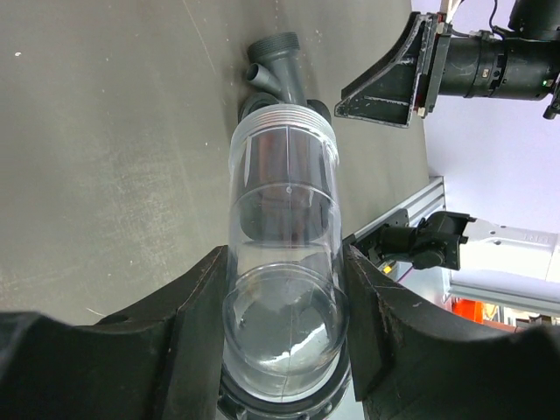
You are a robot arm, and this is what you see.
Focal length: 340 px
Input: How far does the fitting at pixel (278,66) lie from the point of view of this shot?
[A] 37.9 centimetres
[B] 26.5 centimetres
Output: A
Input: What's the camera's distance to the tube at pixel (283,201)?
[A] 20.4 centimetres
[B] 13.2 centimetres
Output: B
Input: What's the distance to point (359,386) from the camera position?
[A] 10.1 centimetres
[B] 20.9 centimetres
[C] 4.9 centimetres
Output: A
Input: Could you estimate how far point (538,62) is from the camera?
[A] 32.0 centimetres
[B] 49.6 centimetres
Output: A
